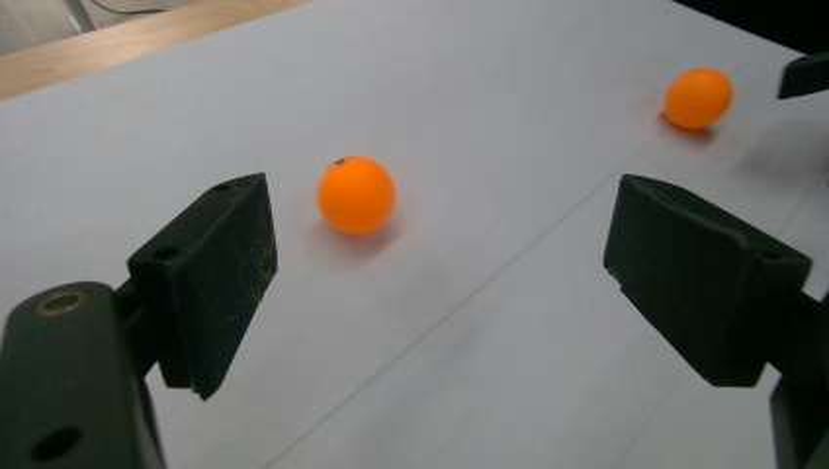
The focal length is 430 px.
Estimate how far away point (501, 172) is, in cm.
26.7
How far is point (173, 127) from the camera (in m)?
0.270
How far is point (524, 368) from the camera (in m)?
0.192
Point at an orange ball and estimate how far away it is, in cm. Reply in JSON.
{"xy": [354, 190], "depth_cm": 20.3}
